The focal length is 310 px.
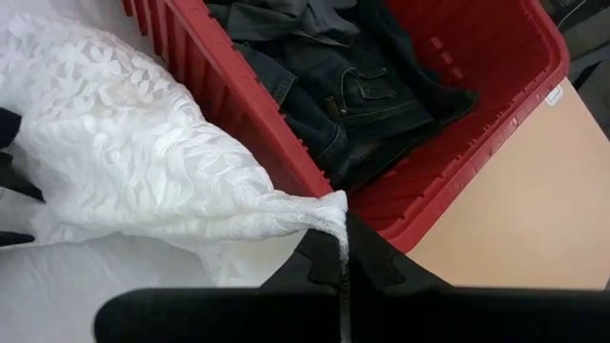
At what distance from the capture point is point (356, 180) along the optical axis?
0.442m

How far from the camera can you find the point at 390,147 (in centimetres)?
45.9

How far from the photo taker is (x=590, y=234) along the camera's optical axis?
64.3 centimetres

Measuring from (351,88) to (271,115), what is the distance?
0.694 ft

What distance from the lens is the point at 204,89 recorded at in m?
0.352

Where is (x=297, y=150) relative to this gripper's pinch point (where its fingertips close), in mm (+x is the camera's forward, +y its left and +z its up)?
(138, 19, 37)

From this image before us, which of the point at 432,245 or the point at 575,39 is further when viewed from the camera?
the point at 575,39

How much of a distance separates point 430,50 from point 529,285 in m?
0.452

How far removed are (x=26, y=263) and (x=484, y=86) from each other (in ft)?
2.182

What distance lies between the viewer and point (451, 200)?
0.294 meters

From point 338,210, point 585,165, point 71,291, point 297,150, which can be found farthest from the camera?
point 585,165

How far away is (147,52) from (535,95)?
0.517 m

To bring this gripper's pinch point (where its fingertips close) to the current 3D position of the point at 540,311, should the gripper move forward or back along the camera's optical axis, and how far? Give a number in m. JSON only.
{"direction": "back", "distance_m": 0.074}

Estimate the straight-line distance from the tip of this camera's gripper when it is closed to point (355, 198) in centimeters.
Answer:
33.3

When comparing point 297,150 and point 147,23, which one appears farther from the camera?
point 147,23

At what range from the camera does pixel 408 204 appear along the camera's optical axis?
11.57 inches

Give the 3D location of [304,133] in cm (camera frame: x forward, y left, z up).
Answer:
(34.8, 0.4, 4.4)

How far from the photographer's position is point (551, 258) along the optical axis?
0.579 metres

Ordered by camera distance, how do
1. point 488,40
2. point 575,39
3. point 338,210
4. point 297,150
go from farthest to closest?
point 575,39 → point 488,40 → point 297,150 → point 338,210

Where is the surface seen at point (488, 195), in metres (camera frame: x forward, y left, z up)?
(0.557, -0.325, -0.042)

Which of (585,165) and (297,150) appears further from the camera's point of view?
(585,165)

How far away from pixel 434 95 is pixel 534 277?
38.2cm

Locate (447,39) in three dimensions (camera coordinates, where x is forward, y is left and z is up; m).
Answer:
(0.524, -0.236, 0.227)

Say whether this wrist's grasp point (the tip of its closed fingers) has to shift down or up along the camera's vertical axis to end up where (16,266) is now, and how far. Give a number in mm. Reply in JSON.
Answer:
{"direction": "down", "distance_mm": 83}

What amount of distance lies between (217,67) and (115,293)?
11.71 inches

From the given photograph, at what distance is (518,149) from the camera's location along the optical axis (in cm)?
62.2

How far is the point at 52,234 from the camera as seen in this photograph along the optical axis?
334mm
